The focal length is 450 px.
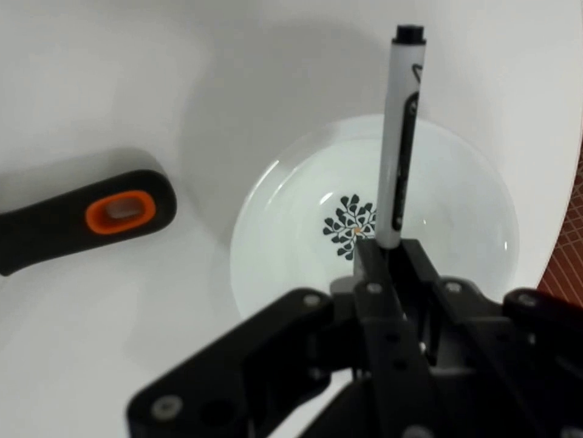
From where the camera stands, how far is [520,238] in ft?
0.98

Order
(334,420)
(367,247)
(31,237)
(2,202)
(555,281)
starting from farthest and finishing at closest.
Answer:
(555,281)
(2,202)
(31,237)
(367,247)
(334,420)

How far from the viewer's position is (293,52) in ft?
0.83

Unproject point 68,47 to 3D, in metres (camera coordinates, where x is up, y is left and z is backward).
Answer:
(0.093, 0.121, -0.246)

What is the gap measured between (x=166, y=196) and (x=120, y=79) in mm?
70

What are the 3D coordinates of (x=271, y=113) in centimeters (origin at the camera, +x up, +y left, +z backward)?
(6.2, 1.1, -26.2)

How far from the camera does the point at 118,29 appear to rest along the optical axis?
0.802 ft

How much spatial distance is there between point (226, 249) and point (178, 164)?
2.38 inches

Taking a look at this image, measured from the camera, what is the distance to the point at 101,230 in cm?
24.5

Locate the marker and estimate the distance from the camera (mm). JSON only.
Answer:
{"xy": [397, 152], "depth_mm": 147}

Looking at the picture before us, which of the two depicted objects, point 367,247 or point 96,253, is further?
point 96,253

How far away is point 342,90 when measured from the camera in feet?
0.85

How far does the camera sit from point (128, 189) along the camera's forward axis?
246 mm

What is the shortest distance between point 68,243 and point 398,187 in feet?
0.61

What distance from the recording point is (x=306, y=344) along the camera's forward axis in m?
0.11

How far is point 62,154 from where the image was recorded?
263mm

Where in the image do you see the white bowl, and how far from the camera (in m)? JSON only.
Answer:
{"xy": [277, 243], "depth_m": 0.267}

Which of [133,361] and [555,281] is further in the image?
[555,281]

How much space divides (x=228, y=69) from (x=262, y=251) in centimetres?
10.4
